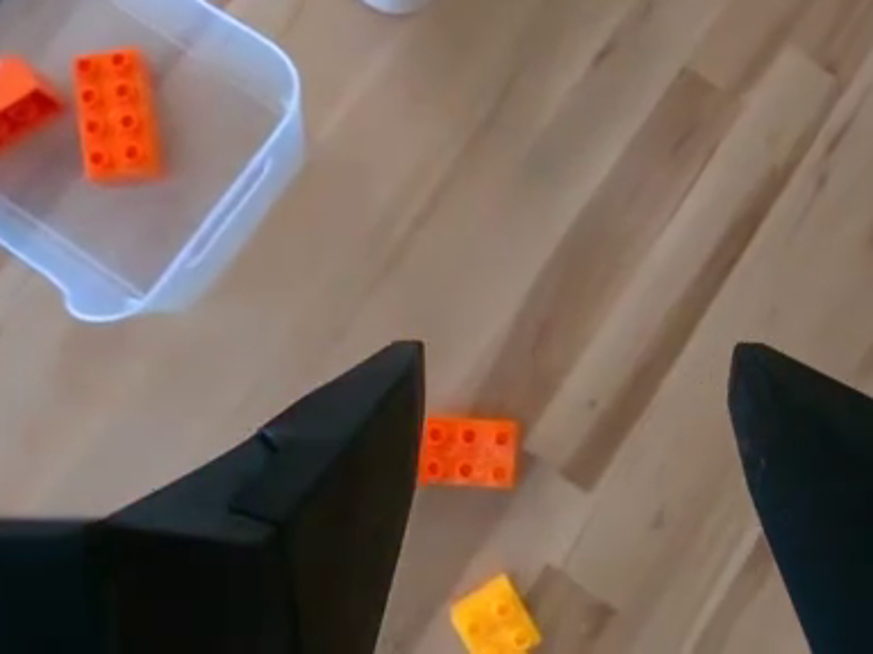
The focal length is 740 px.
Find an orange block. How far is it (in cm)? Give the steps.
Position in the image: (112, 82)
Edge pixels: (108, 50), (124, 179)
Size in the image = sqrt((124 - 108)^2 + (179 - 50)^2) = 130 px
Real size: about 6.4 cm
Depth = focal length * real size / size in the image = 740 * 6.4 / 130 = 36.4 cm
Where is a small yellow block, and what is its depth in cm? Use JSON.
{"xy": [485, 621], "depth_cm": 35.4}
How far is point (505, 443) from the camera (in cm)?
35.5
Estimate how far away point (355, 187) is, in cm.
38.6
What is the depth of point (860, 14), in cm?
43.5
